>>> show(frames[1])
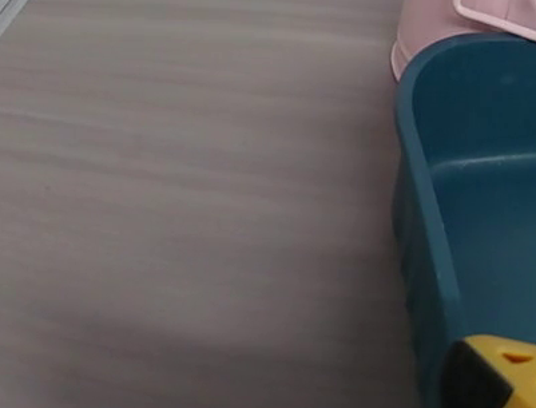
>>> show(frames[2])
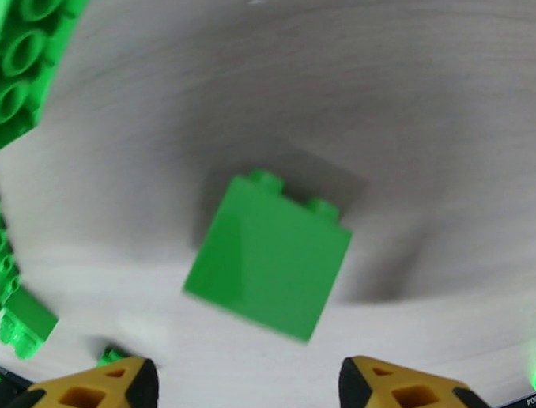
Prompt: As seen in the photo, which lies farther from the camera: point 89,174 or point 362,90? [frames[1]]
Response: Point 362,90

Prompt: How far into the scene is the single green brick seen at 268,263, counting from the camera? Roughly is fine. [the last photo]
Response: Approximately 71mm

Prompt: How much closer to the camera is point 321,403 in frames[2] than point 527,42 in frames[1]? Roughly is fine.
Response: 68mm

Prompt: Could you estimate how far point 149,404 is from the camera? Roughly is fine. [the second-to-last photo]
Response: Approximately 181mm

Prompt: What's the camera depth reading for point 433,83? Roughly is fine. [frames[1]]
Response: Approximately 214mm

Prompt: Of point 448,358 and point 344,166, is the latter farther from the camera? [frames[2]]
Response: Nope

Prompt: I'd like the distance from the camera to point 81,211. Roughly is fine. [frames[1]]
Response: Approximately 229mm

